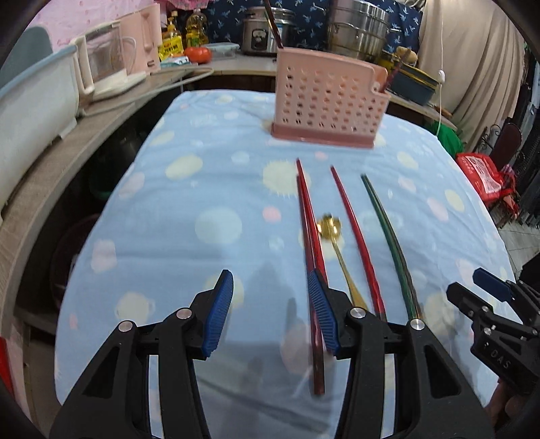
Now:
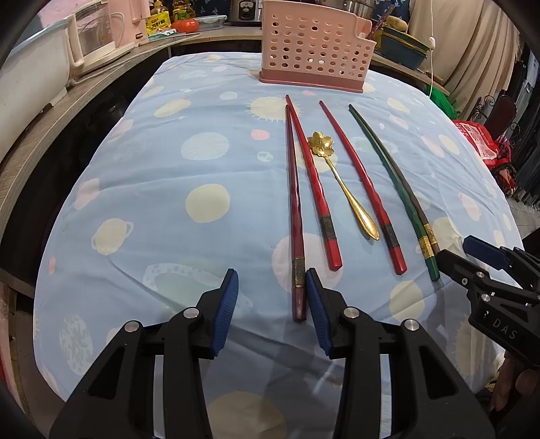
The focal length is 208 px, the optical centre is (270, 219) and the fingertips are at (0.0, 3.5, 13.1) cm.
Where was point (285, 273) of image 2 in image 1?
[290, 358]
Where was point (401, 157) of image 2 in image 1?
[405, 231]
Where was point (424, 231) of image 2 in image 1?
[415, 312]
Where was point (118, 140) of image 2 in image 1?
[130, 200]
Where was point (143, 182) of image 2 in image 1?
[160, 260]
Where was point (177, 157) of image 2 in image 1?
[191, 235]
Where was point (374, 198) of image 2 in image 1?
[373, 286]
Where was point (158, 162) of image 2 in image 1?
[172, 239]
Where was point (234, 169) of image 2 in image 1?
[247, 257]
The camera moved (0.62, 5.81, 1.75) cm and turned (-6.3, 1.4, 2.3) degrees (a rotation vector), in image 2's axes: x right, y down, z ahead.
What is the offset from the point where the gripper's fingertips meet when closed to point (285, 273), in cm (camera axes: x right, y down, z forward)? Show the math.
Same point in image 1: (290, 358)
Lens distortion: too large to triangulate
Estimated depth ≈ 12.9 cm
Right of the camera = (x − centre x) × depth / focal length = (285 − 270) × 12.9 / 208 = 0.9 cm
Down from the camera = (y − centre y) × depth / focal length = (273 − 219) × 12.9 / 208 = 3.3 cm
From the fingertips = (right, down, depth) − fingertips = (0.9, 3.3, 12.9) − (0.0, 3.5, 13.1) = (0.9, -0.2, -0.2) cm
Would the fingertips close on that exact spot? yes
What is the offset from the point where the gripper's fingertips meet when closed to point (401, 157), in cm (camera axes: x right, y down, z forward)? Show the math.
Same point in image 1: (405, 231)
Lens distortion: too large to triangulate
Estimated depth ≈ 20.4 cm
Right of the camera ≈ 15.6 cm
Down from the camera ≈ -7.3 cm
From the fingertips = (right, down, depth) − fingertips = (15.6, -7.3, 20.4) − (0.0, 3.5, 13.1) = (15.6, -10.8, 7.3) cm
Would the fingertips close on that exact spot? no
